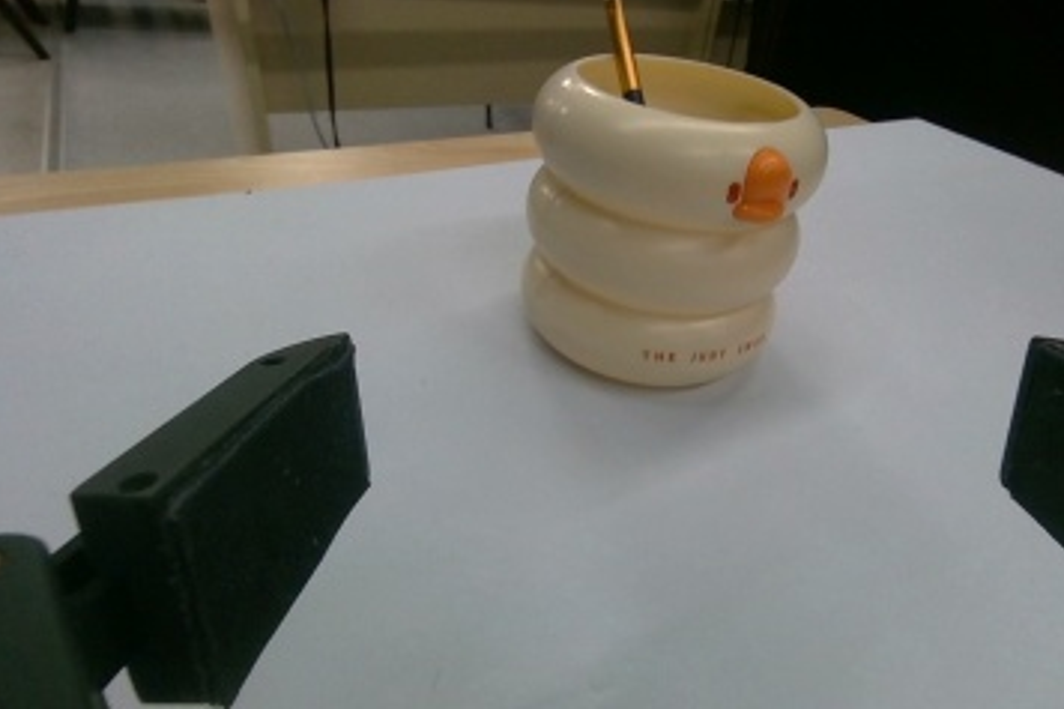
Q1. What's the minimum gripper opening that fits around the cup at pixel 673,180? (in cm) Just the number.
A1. 9.8

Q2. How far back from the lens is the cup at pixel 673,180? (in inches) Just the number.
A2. 7.5

